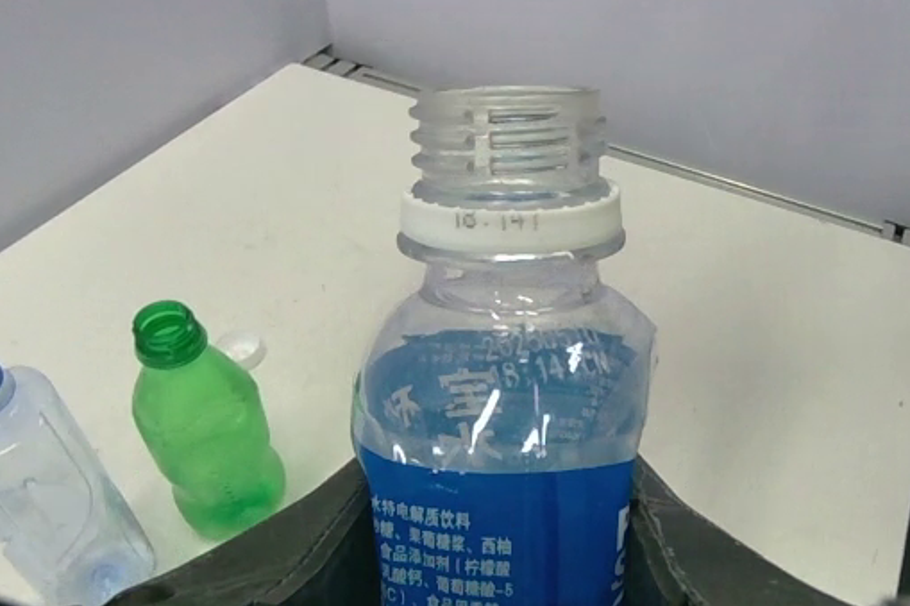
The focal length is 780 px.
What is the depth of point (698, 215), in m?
0.70
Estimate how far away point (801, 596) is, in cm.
7.7
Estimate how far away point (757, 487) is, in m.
0.50
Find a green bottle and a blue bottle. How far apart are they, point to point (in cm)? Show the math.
Green bottle: pixel (201, 417), depth ~ 37.8 cm
Blue bottle: pixel (505, 374), depth ~ 10.0 cm
Difference in the image plane ~ 16.2 cm
Depth difference = 37.8 - 10.0 = 27.8 cm
Distance = sqrt(difference in the image plane**2 + depth difference**2) = sqrt(16.2**2 + 27.8**2) = 32.2 cm
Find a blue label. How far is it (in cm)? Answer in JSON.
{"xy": [499, 544], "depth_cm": 9.7}
